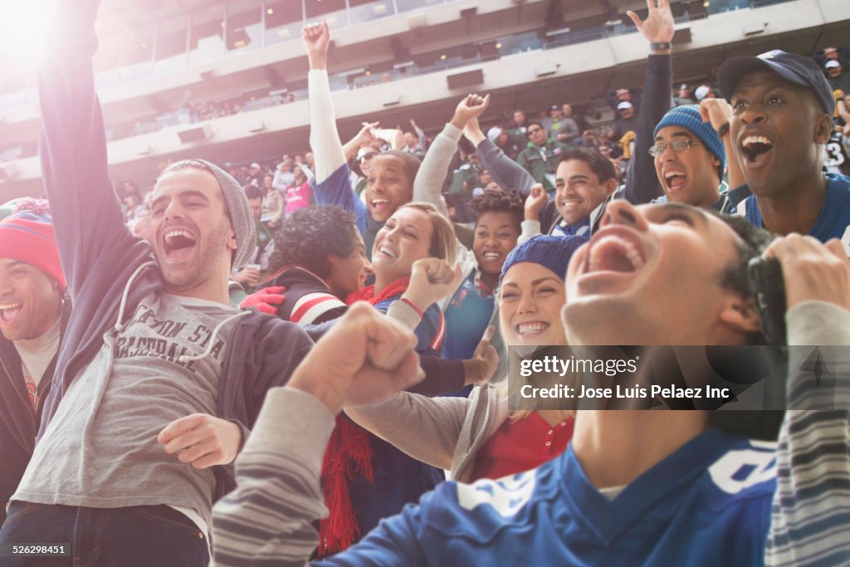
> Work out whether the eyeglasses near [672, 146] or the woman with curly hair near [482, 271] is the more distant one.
the woman with curly hair
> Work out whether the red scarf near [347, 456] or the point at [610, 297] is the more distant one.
the red scarf near [347, 456]
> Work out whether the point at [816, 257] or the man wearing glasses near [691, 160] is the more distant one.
the man wearing glasses near [691, 160]
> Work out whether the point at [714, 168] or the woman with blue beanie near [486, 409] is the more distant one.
the point at [714, 168]
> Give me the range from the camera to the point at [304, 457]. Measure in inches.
38.1 inches
